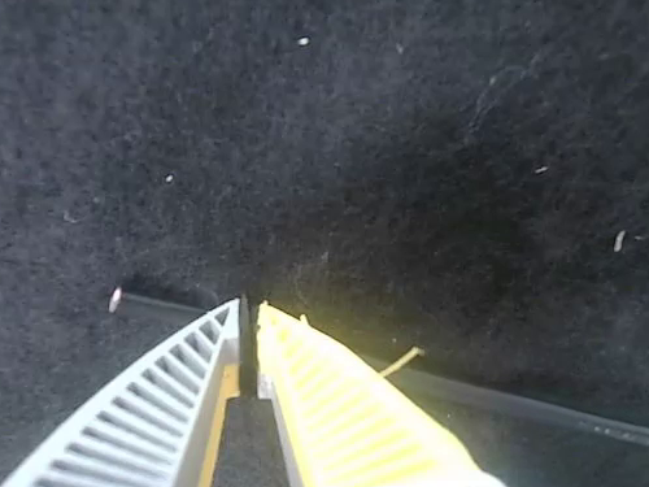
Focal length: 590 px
How far does the surface at (253, 316) lie from the point of view of this shot? Answer in millimeters.
113 mm

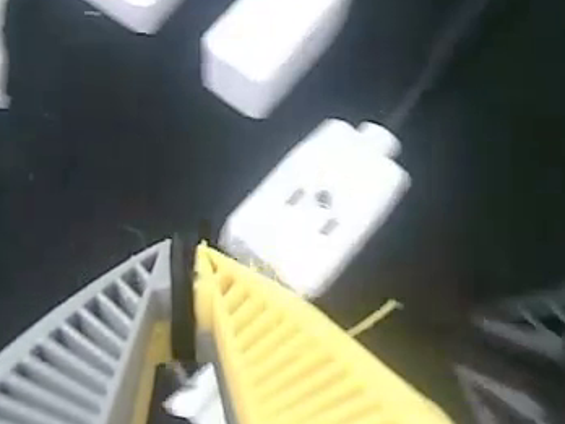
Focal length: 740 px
How far does the surface at (304, 117) lie from the point of view of this shot? Answer in millimeters.
225 mm

